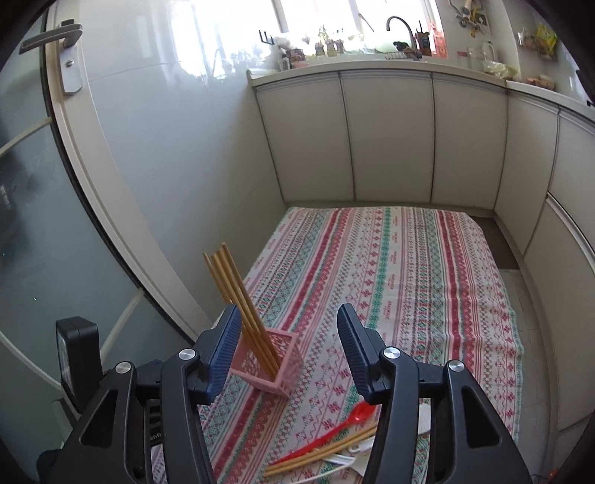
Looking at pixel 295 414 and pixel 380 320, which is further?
pixel 380 320

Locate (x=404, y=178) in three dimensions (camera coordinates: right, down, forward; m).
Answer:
(0.546, -0.349, 0.966)

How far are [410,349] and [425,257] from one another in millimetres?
236

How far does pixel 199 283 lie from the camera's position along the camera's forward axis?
701 mm

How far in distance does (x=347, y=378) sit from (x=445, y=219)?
0.499 m

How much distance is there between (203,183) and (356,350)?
72.4cm

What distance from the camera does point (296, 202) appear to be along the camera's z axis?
126.8 centimetres

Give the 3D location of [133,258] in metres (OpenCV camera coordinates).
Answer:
(-0.287, 0.014, 0.344)

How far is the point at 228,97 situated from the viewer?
72.9 cm

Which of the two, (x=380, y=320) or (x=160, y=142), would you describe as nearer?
(x=380, y=320)

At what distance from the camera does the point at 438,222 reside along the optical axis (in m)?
0.526

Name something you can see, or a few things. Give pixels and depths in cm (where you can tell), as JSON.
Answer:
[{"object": "glass door", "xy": [37, 223]}, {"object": "red spoon", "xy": [357, 414], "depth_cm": 25.5}]

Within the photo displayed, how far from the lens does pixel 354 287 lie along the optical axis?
1.474ft

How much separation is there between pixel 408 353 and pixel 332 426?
16.7 centimetres

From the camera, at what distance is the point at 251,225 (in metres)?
0.983

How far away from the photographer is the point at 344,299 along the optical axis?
1.420 feet

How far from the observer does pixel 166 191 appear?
545 mm

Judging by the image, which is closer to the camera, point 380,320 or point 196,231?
point 380,320
